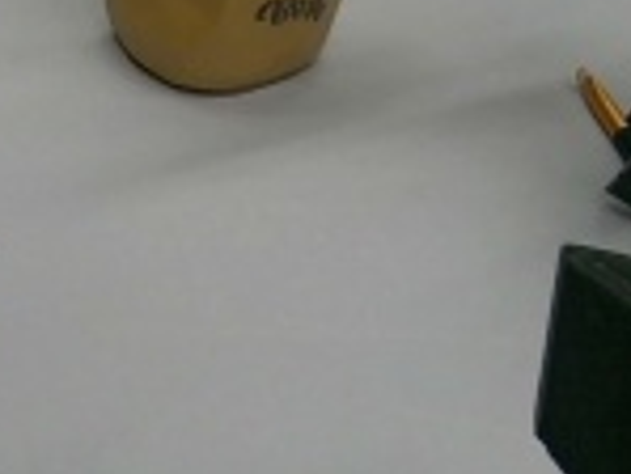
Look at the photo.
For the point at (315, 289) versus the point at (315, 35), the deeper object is the point at (315, 35).
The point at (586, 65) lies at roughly 406mm from the camera.
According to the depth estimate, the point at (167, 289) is 246mm from the camera.
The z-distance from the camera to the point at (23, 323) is 224mm.
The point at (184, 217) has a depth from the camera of 272mm.
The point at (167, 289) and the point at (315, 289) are 42mm apart.
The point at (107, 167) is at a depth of 281mm.
